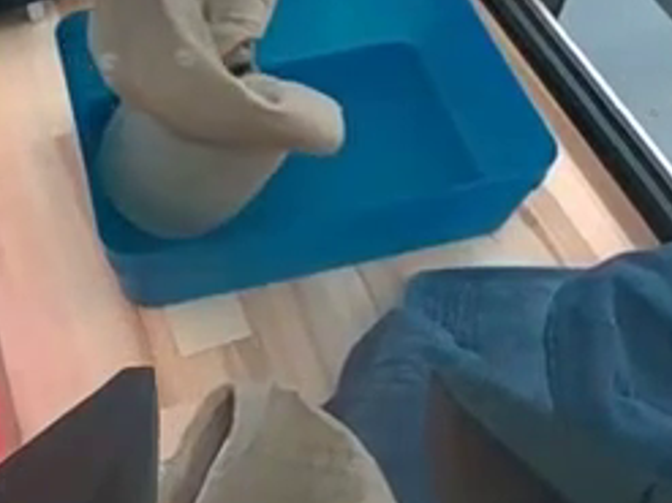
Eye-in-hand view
From the lens, the surface at (306, 137) is about 16.6 in away.
The depth of the surface at (594, 463) is 3.2 in.
The scene depth at the surface at (292, 259) is 19.3 in.
When the surface at (561, 183) and the surface at (284, 115) are compared by distance to the camera, the closer is the surface at (284, 115).
Seen from the camera, the surface at (96, 167) lies at a depth of 20.7 in.
Looking through the camera, the surface at (93, 256) is about 19.9 in away.
The surface at (96, 167) lies at a distance from the surface at (292, 259) of about 5.4 in.
